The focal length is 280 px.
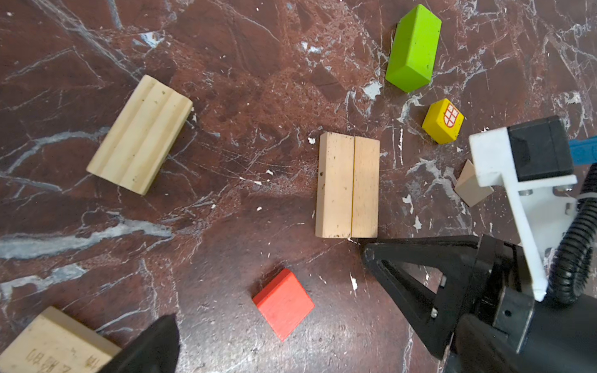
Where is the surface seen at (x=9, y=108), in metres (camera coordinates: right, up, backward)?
(-0.153, 0.039, -0.160)

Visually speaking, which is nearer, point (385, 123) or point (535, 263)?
point (535, 263)

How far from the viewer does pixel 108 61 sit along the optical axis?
17.7 centimetres

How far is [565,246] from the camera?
0.14 metres

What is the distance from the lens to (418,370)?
0.821 feet

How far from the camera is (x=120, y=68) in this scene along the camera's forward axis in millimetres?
179

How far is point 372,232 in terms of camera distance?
0.22 metres

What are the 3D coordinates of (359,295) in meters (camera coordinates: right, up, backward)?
(0.051, -0.084, -0.232)

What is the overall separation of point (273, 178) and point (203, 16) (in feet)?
0.38

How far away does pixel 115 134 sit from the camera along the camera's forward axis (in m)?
0.16

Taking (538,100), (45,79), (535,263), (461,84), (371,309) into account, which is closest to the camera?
(535,263)

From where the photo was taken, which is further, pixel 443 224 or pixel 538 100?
pixel 538 100

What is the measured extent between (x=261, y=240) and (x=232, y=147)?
64 millimetres

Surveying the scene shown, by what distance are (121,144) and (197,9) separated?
4.02 inches

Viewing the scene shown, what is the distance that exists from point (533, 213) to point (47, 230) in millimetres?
271

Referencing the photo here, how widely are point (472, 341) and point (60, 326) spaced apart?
7.33 inches

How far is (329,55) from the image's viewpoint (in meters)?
0.23

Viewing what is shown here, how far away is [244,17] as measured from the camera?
208mm

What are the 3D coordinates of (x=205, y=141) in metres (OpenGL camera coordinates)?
(-0.062, 0.029, -0.195)

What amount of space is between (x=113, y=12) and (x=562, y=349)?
0.31 metres

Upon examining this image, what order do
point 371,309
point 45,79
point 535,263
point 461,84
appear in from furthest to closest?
point 461,84 > point 371,309 > point 45,79 > point 535,263

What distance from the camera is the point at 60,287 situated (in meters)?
0.17

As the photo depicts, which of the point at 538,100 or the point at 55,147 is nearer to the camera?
the point at 55,147
